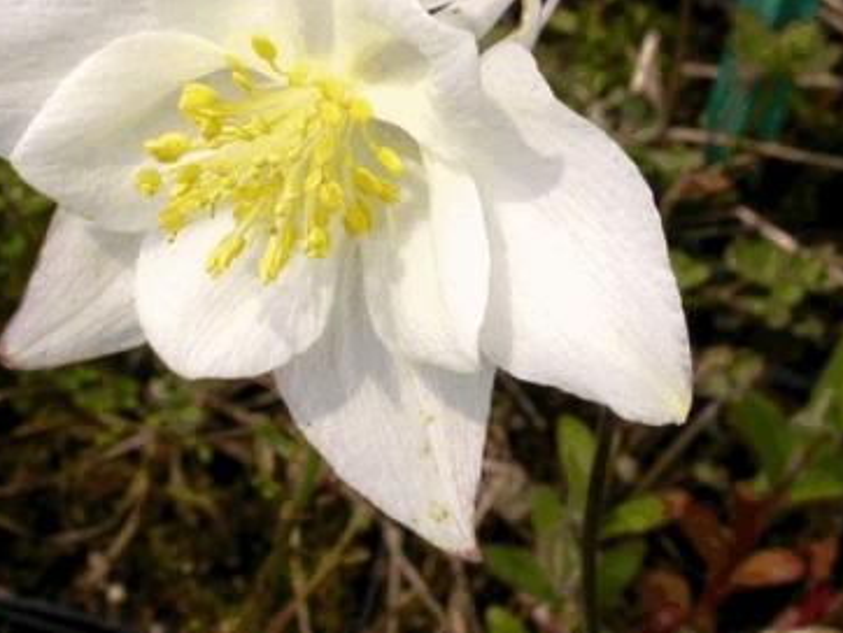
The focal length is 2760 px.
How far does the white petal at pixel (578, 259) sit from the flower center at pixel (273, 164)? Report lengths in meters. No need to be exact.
~0.03 m
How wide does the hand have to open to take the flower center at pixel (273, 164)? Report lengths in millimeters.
~21 mm
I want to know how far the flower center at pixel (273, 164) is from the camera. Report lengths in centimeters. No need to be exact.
~23 cm
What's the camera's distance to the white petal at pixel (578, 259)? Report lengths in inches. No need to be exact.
~8 in
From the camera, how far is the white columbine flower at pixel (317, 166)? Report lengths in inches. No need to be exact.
~9 in
